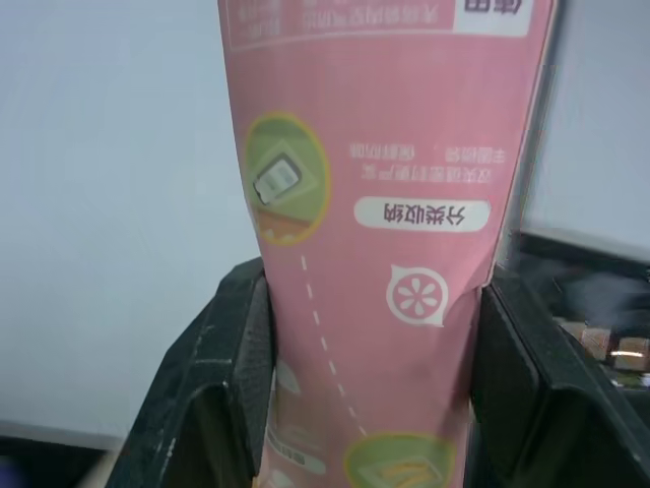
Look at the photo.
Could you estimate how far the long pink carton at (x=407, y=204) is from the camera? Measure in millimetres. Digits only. 65
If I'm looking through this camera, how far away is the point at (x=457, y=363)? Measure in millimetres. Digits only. 76
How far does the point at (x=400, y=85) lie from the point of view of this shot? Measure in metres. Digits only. 0.062
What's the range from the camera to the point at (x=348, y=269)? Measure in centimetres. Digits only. 7.1
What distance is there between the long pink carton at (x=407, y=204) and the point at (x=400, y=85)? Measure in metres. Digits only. 0.019
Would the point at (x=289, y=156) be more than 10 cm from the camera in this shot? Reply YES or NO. NO
